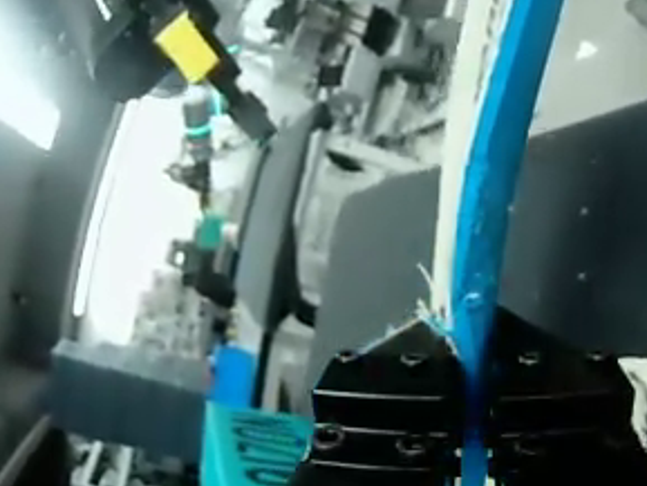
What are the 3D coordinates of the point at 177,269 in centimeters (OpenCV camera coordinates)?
(-165.0, 35.1, 516.5)

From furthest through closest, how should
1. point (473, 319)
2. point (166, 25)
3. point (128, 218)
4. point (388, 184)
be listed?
point (128, 218) > point (388, 184) > point (166, 25) > point (473, 319)

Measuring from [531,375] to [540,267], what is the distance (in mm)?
242

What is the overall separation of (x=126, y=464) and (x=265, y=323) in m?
3.506

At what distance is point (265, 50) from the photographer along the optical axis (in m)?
3.840

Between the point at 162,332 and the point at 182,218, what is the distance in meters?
1.302

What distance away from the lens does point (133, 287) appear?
5095 mm

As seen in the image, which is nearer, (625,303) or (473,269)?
(473,269)

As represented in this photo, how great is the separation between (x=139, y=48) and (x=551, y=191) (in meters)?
0.329

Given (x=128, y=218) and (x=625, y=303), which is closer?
(x=625, y=303)

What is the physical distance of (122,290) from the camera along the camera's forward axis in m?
5.077

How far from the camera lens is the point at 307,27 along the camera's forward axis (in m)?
3.842

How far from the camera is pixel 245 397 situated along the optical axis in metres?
1.440

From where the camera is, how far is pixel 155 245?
5.110 metres

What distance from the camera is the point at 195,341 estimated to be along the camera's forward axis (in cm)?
515.5

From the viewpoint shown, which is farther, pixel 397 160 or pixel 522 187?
pixel 397 160

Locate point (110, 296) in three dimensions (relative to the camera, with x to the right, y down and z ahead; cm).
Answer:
(-248.2, 70.6, 505.7)

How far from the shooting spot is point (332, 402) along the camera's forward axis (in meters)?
0.078

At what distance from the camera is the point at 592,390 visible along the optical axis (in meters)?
0.068

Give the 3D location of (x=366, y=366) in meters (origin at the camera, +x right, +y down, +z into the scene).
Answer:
(0.007, 0.023, 0.085)

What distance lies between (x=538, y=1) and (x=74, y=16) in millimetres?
4480

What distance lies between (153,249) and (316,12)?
3070 millimetres

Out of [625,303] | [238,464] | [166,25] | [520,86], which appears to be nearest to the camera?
[520,86]
